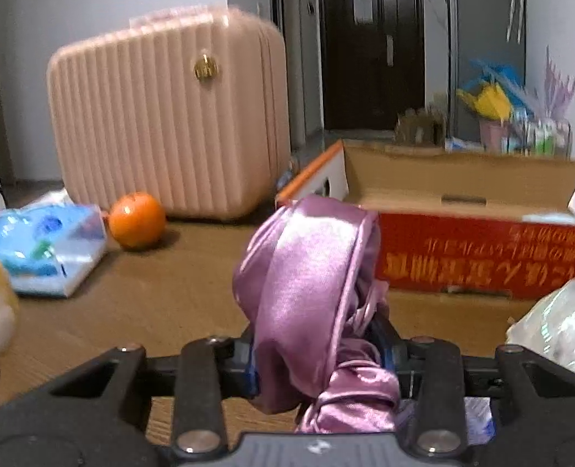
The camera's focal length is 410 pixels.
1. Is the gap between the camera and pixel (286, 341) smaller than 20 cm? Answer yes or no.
Yes.
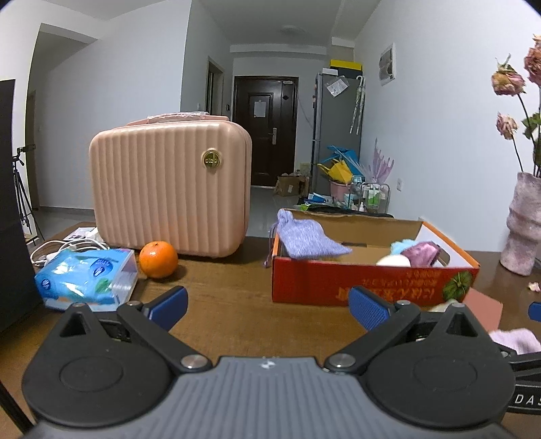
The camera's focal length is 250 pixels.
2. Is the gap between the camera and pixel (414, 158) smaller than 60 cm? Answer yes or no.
No.
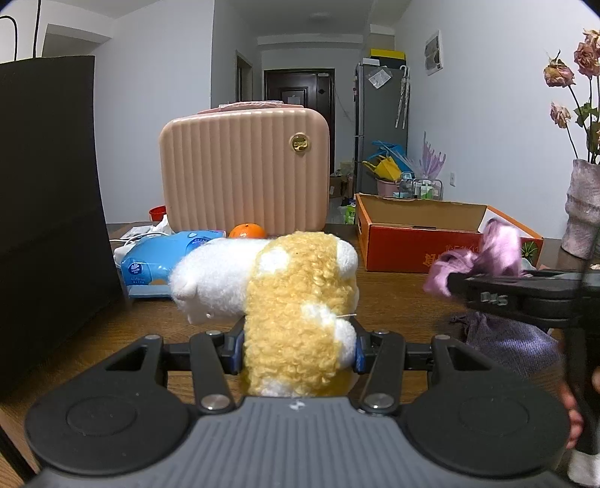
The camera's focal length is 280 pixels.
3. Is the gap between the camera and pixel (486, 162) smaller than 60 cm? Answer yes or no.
No.
